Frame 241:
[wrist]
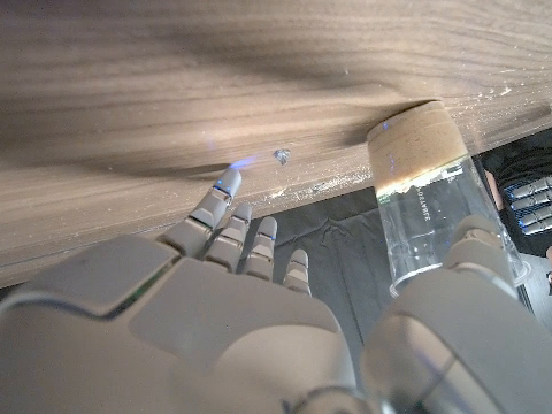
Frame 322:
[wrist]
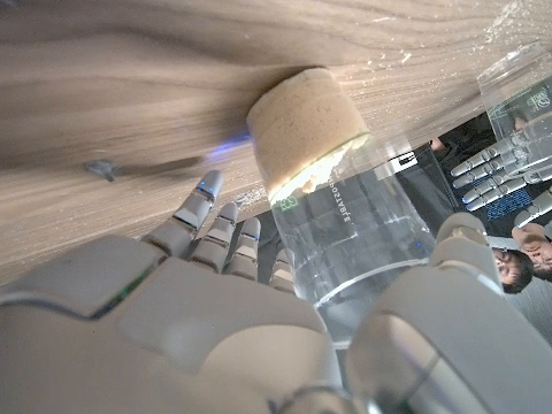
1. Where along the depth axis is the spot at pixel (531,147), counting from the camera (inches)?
~12.0 inches
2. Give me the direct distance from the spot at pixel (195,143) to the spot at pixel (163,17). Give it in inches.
~3.3 inches
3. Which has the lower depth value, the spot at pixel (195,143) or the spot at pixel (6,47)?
the spot at pixel (6,47)
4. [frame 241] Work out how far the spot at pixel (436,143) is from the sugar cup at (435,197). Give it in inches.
~1.3 inches
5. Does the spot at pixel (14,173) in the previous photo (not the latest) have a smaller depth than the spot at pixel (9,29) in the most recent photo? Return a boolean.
false
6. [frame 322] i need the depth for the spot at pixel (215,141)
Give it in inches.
~6.7 inches
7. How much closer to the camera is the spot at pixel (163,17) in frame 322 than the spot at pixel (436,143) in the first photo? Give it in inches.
3.6 inches
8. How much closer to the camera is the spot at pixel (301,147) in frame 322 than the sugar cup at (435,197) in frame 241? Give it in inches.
1.7 inches
